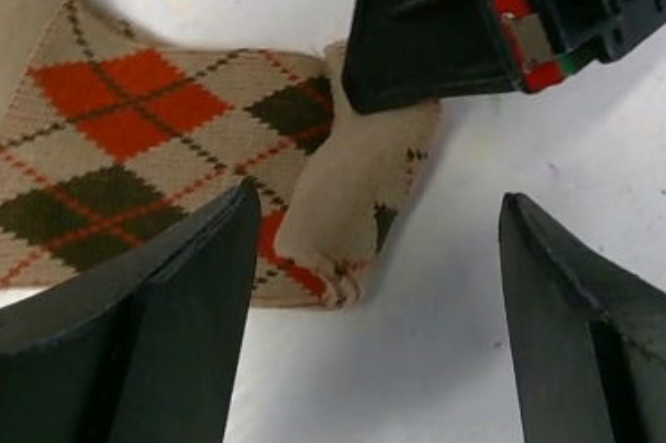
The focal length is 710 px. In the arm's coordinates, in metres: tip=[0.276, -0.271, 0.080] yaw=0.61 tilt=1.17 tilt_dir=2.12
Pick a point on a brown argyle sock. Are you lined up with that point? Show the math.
Brown argyle sock: pixel (20, 144)
Spot straight below the gripper: (365, 232)
Offset right in the image ≈ -0.099 m
Offset up in the image ≈ 0.025 m
Image right, in the arm's axes = (cos(yaw), sin(yaw)) = (cos(0.61), sin(0.61)) = (0.820, 0.573)
Image up, in the arm's axes = (-sin(yaw), cos(yaw)) = (-0.573, 0.820)
Move = offset right × image right + offset up × image up = -0.099 × (0.820, 0.573) + 0.025 × (-0.573, 0.820) = (-0.096, -0.036) m
Target = tip + move = (0.276, -0.271) + (-0.096, -0.036) = (0.180, -0.307) m
Distance to move = √((-0.096)² + (-0.036)²) = 0.103 m
Lined up (within 0.02 m)? 0.103 ≥ 0.02, so no
